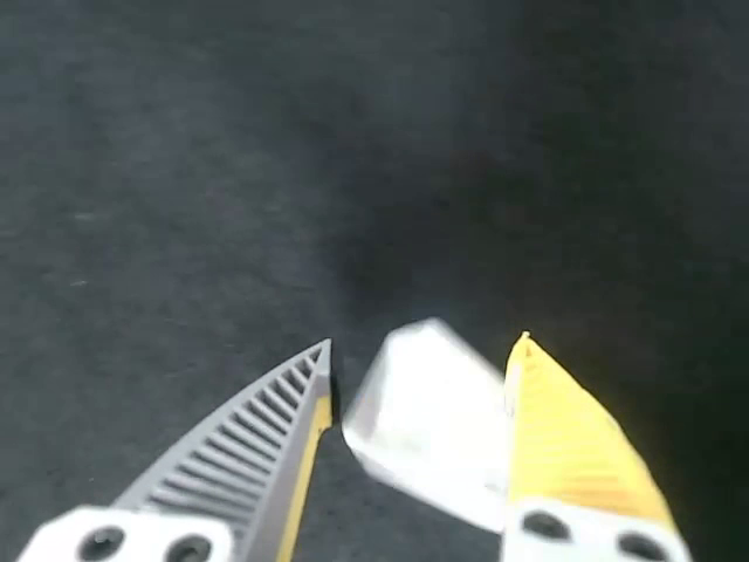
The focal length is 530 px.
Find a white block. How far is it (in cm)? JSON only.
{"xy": [427, 434], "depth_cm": 14.1}
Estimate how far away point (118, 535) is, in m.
0.073
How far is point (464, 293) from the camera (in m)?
0.144
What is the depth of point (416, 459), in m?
0.140
